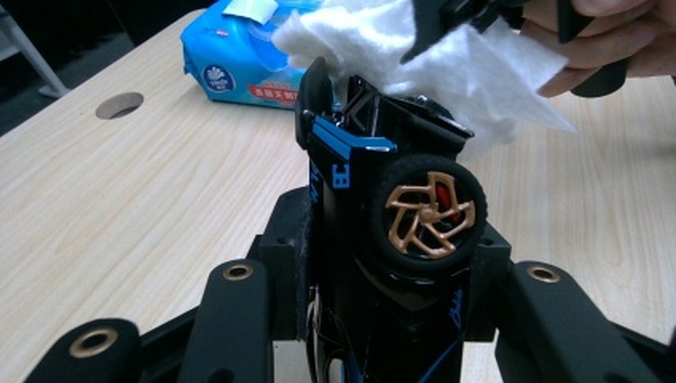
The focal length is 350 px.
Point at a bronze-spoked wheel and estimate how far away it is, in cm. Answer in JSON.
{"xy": [428, 213], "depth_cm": 7.1}
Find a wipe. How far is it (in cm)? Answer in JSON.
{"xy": [367, 47], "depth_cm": 8.4}
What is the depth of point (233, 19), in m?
0.307
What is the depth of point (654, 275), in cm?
19.6
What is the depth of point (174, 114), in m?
0.345
